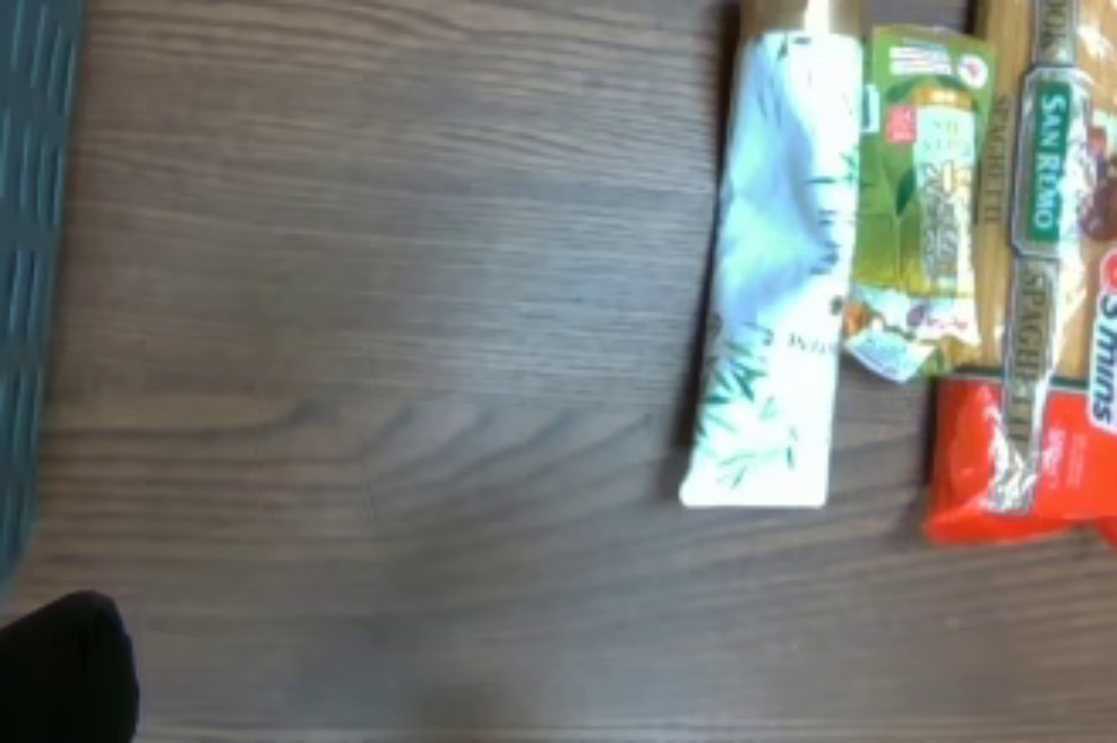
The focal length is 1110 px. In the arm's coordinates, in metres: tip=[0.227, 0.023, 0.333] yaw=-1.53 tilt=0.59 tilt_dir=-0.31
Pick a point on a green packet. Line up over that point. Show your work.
Green packet: at (911, 330)
Spot straight below the gripper: (489, 433)
Error right in the image ≈ 0.158 m
Error up in the image ≈ 0.042 m
Image right, in the arm's axes = (cos(yaw), sin(yaw)) = (cos(-1.53), sin(-1.53)) = (0.041, -0.999)
Image up, in the arm's axes = (-sin(yaw), cos(yaw)) = (0.999, 0.041)
Move = error right × image right + error up × image up = 0.158 × (0.041, -0.999) + 0.042 × (0.999, 0.041) = (0.048, -0.156) m
Target = tip + move = (0.227, 0.023) + (0.048, -0.156) = (0.275, -0.133) m
Distance to move = √(0.048² + (-0.156)²) = 0.163 m
Lined up before the move (within 0.02 m)? 0.163 ≥ 0.02, so no
